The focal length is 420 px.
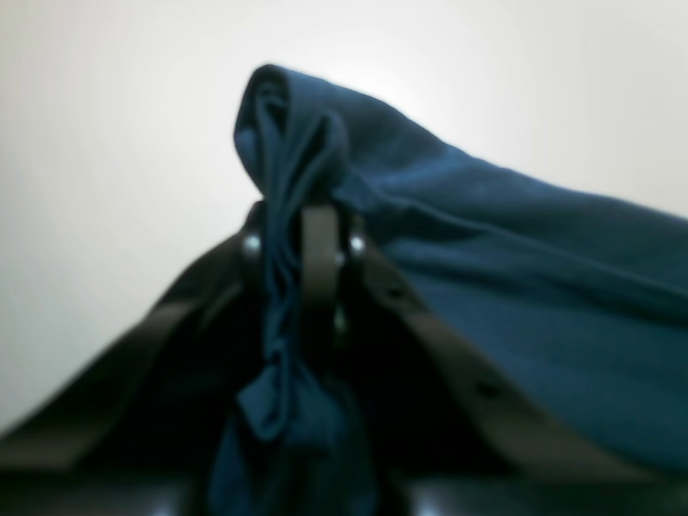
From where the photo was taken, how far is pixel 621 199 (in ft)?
0.64

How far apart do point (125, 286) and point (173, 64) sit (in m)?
0.13

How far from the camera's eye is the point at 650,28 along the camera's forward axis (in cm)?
24.5

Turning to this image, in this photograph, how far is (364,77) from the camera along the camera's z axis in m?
0.23

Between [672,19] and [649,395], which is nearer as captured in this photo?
[649,395]

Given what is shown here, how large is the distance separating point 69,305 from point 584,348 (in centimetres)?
22.7

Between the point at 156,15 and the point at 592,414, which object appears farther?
the point at 156,15

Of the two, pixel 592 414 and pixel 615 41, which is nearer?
pixel 592 414

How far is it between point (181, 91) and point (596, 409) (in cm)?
24.5

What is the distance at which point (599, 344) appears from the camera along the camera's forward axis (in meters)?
0.18

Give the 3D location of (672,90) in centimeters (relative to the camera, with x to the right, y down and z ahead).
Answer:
(16.6, -8.6, 23.4)

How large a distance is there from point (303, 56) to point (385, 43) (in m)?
0.05

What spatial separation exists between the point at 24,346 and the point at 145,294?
6.2 cm

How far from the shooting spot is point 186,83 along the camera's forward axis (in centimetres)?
22.8

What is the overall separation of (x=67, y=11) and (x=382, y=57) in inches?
7.72

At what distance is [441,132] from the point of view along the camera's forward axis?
22.3 cm

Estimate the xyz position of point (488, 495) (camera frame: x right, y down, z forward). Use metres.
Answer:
(0.013, 0.022, 0.042)

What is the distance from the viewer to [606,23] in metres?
0.25

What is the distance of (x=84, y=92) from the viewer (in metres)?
0.22

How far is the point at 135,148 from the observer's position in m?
0.22

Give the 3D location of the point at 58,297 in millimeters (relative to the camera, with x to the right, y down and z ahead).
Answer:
(-139, 19, 190)
